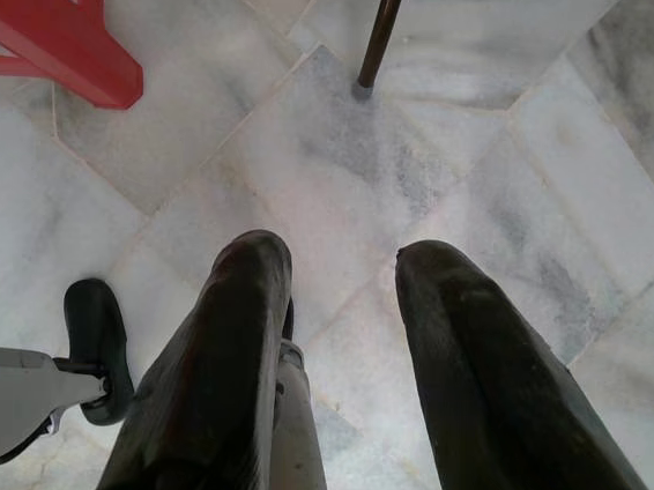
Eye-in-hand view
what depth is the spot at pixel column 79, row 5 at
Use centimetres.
51.0 cm.
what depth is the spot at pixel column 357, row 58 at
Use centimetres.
64.2 cm.
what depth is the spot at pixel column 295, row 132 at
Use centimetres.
64.6 cm.
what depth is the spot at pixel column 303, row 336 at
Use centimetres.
65.7 cm.
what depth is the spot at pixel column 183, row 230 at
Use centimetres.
64.8 cm.
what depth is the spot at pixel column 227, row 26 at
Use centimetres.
63.7 cm.
